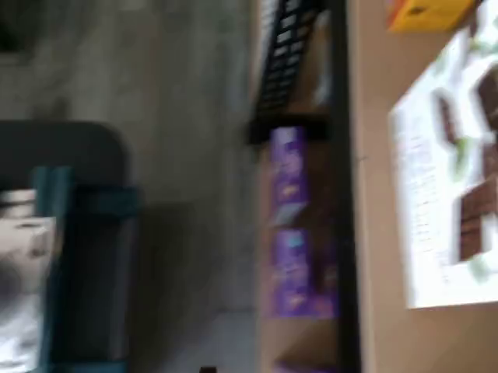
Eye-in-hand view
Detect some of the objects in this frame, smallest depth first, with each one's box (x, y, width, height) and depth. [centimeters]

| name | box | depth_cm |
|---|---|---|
| black chair | [0, 121, 136, 250] | 66.1 |
| purple box | [272, 229, 65, 90] | 75.4 |
| purple box | [271, 127, 37, 98] | 79.8 |

